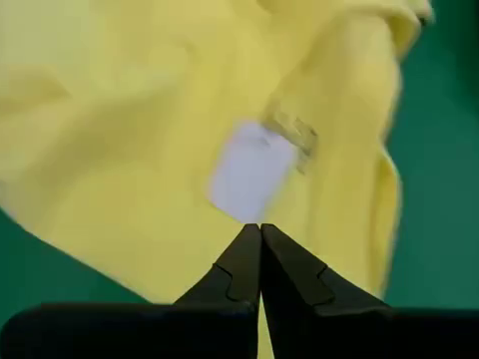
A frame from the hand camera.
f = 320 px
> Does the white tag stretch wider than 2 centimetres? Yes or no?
yes
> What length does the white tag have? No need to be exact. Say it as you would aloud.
five centimetres
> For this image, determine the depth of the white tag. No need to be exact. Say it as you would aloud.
seventeen centimetres
